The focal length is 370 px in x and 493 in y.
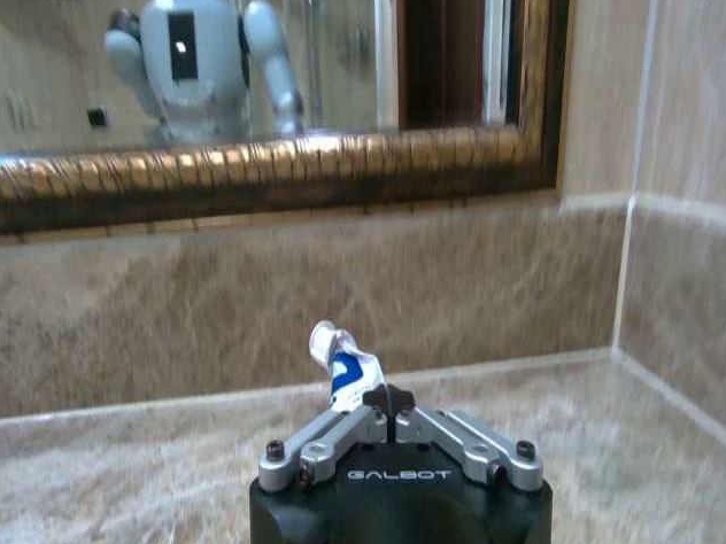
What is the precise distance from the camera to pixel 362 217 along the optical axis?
34.6 cm

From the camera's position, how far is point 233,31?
3.586 ft

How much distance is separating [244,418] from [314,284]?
10.9cm

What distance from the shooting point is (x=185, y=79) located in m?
1.066

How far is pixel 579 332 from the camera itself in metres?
0.386

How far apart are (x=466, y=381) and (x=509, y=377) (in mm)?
44

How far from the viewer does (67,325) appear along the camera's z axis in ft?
1.113

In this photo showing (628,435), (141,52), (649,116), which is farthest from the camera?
(141,52)

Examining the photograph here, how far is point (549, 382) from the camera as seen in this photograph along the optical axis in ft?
1.159

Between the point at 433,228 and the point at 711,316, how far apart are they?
0.736 ft

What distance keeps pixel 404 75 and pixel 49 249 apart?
128.2 cm

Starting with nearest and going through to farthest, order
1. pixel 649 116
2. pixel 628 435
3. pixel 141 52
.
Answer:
pixel 628 435, pixel 649 116, pixel 141 52

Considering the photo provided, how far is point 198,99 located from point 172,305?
88.1 centimetres

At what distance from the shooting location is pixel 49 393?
1.146 ft

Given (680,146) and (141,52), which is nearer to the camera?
(680,146)

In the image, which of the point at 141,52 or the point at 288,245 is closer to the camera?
the point at 288,245

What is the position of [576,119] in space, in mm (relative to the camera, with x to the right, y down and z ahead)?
(204, -109, 357)

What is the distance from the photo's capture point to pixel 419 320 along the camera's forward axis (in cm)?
36.8

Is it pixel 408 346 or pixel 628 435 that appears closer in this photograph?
pixel 628 435

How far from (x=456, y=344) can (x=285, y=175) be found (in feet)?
0.676

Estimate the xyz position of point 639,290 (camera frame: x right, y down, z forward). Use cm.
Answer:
(26.8, 1.4, 35.8)

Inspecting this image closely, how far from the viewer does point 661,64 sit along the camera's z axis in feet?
1.107

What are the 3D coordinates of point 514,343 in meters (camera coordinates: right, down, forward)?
(0.155, 0.056, 0.382)
